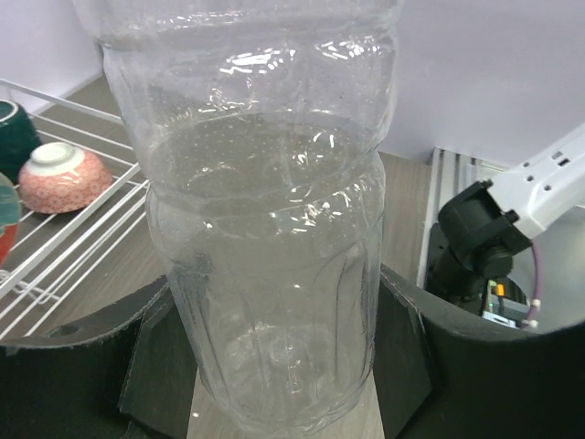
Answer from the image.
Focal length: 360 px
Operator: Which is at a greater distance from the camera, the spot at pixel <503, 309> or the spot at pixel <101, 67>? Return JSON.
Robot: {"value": "spot at pixel <101, 67>"}
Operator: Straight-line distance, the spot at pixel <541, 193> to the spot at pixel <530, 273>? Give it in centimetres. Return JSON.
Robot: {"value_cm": 22.3}
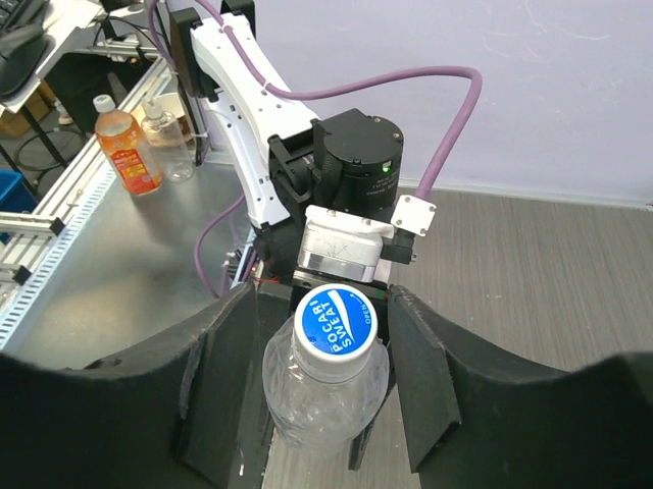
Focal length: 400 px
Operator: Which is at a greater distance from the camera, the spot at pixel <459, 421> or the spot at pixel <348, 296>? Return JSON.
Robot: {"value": "spot at pixel <348, 296>"}
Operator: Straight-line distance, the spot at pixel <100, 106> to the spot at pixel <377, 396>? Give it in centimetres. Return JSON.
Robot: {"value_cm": 75.0}
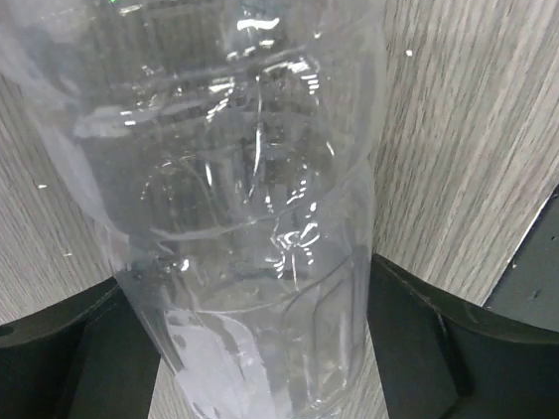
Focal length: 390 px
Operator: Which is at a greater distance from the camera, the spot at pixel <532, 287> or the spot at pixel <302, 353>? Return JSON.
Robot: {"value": "spot at pixel <532, 287>"}
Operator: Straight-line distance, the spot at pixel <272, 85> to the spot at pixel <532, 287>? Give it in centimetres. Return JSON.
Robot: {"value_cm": 13.5}
